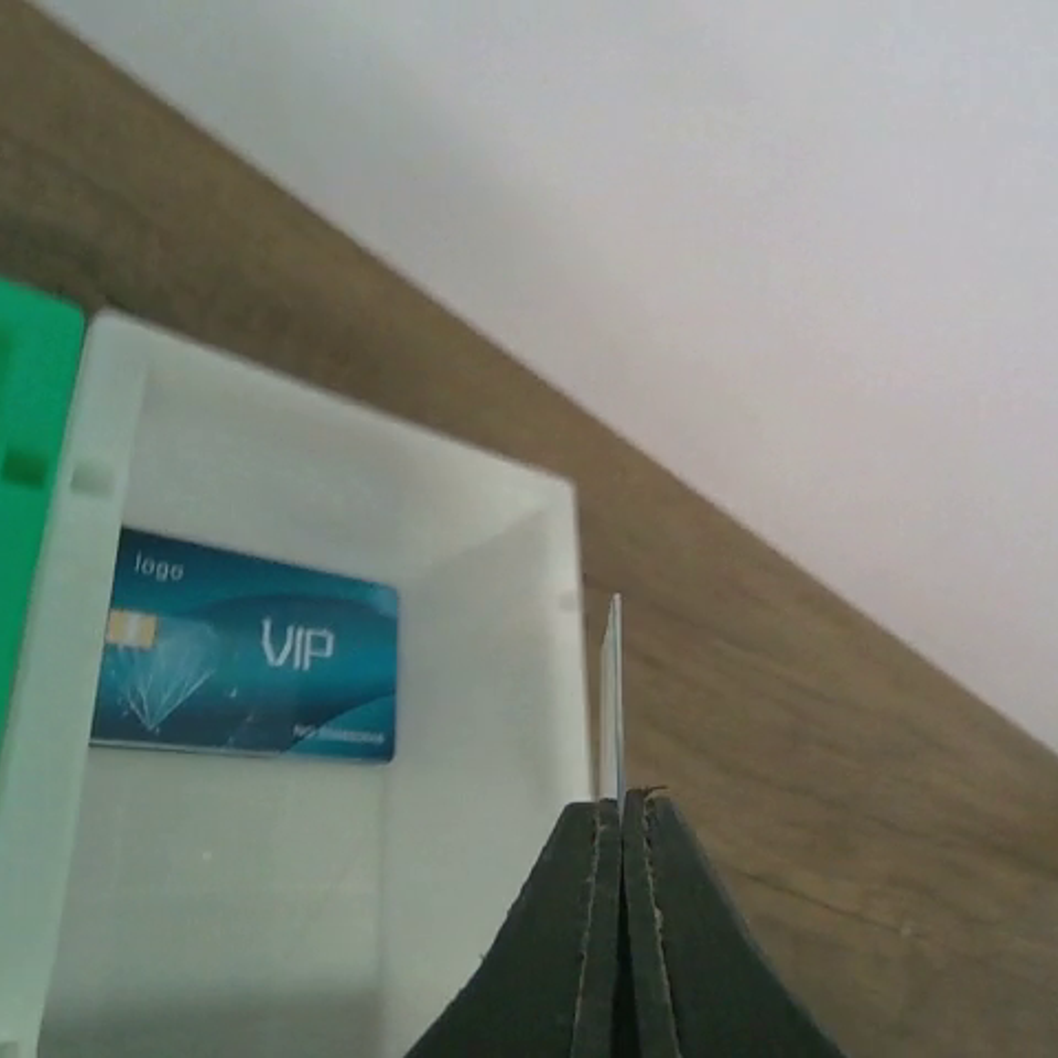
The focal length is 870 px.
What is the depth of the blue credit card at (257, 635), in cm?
23.4
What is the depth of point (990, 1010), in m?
0.452
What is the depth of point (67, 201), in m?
0.249
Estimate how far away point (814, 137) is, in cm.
27.1
